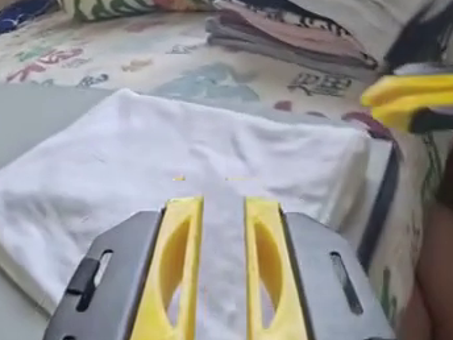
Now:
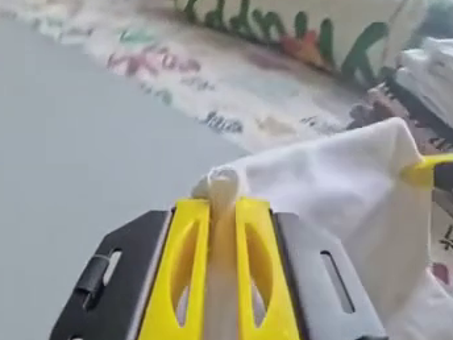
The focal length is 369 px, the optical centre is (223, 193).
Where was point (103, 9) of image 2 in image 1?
[8, 45]
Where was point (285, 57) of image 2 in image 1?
[162, 15]
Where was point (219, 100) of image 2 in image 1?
[92, 67]
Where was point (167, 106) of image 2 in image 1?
[52, 88]
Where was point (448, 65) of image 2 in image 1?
out of view
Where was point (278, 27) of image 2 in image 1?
out of view
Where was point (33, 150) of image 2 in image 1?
out of view
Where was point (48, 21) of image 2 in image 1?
out of view
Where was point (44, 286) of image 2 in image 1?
out of view
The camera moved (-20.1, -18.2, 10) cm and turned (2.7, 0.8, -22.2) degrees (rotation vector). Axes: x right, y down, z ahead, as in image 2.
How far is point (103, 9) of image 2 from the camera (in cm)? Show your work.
In image 1: (8, 45)
Lens distortion: too large to triangulate
Depth by eye ≈ 142.6 cm
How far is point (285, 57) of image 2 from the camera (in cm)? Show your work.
In image 1: (162, 15)
Lens distortion: too large to triangulate
Depth by eye ≈ 125.0 cm
